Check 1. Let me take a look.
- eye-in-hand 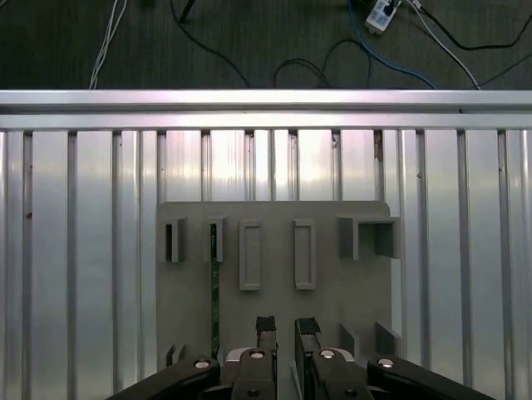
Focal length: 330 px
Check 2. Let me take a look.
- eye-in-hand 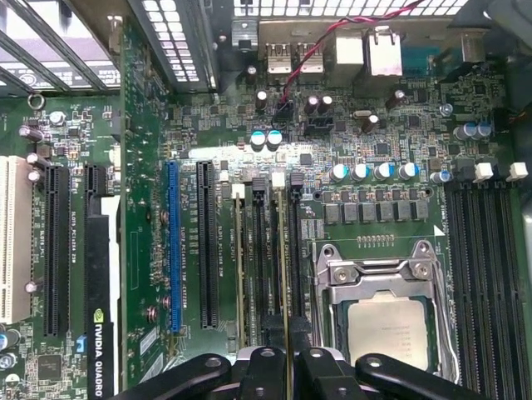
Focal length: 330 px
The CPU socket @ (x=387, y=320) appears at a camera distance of 17.9 centimetres.
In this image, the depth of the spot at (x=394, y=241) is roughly 19.0 centimetres.
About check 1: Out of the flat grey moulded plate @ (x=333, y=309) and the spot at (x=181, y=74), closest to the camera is the flat grey moulded plate @ (x=333, y=309).
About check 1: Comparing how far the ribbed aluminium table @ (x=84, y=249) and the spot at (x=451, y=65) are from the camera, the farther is the spot at (x=451, y=65).
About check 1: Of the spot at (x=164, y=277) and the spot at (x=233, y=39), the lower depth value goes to the spot at (x=164, y=277).
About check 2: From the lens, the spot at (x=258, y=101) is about 18.5 centimetres away.
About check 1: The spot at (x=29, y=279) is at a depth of 28.8 centimetres.
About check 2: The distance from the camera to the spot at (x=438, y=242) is 19.1 centimetres.
